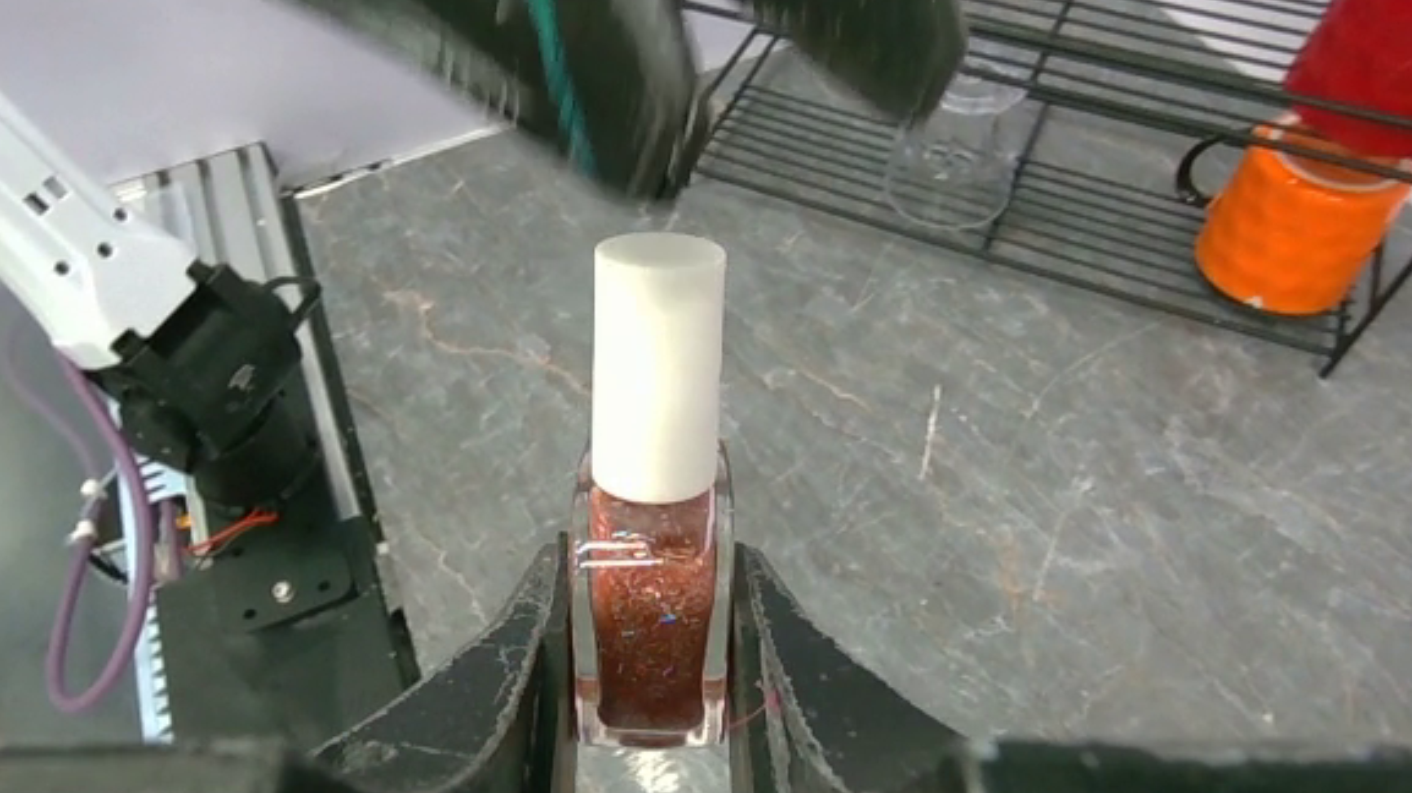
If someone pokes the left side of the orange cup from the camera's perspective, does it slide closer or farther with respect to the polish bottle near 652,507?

farther

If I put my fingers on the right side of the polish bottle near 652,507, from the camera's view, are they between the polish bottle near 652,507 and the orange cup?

yes

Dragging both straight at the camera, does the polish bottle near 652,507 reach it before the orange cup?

yes

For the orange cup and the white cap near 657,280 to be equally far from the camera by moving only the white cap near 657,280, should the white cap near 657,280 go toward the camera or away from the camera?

away from the camera

